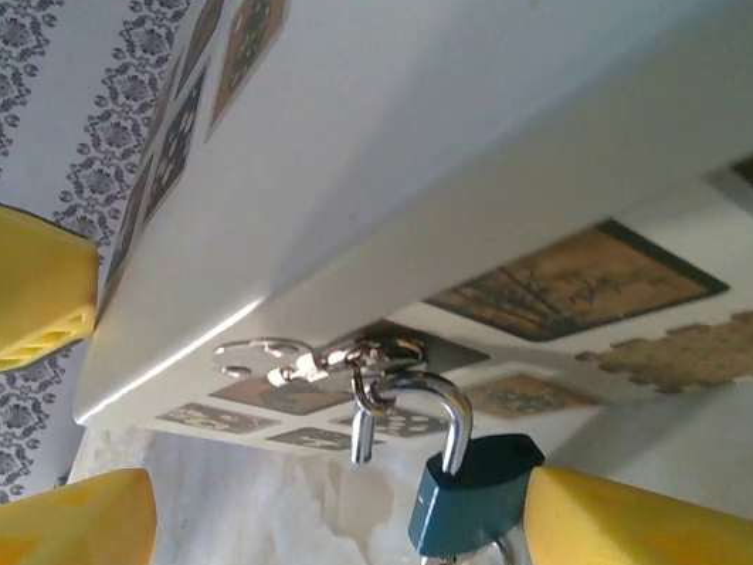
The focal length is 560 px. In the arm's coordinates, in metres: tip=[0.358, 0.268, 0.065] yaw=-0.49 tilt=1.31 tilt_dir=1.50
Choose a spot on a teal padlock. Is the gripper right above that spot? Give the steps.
Teal padlock: pixel (472, 490)
Spot straight below the gripper: (460, 518)
Error right in the picture: about 0.003 m
Error up in the picture: about 0.005 m
Picture right, in the arm's axes = (cos(yaw), sin(yaw)) = (cos(-0.49), sin(-0.49)) = (0.882, -0.471)
Picture up, in the arm's axes = (-sin(yaw), cos(yaw)) = (0.471, 0.882)
Move = error right * picture right + error up * picture up = 0.003 * (0.882, -0.471) + 0.005 * (0.471, 0.882) = (0.005, 0.003) m
Goal = tip + move = (0.358, 0.268) + (0.005, 0.003) = (0.363, 0.271) m
Length of the move = sqrt(0.005^2 + 0.003^2) = 0.006 m
Lined up (within 0.02 m)? 0.006 < 0.02, so yes
